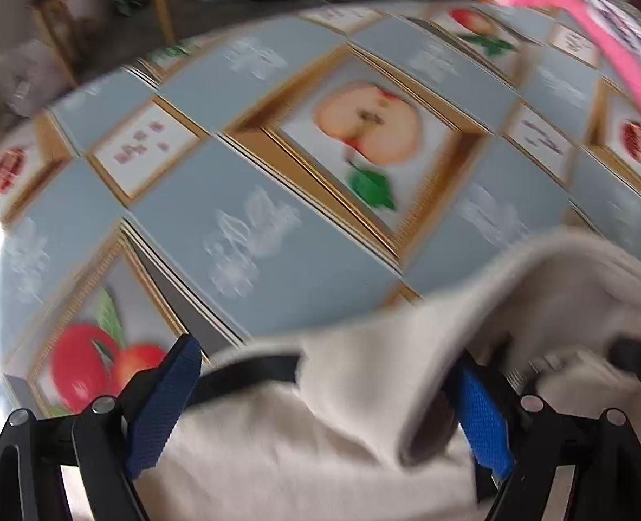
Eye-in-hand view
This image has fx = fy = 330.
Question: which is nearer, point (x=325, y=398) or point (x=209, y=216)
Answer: point (x=325, y=398)

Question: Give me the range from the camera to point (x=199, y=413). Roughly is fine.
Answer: 5 in

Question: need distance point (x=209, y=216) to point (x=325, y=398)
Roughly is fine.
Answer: 4 in

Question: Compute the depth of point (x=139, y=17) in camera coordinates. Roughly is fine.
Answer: 38 in

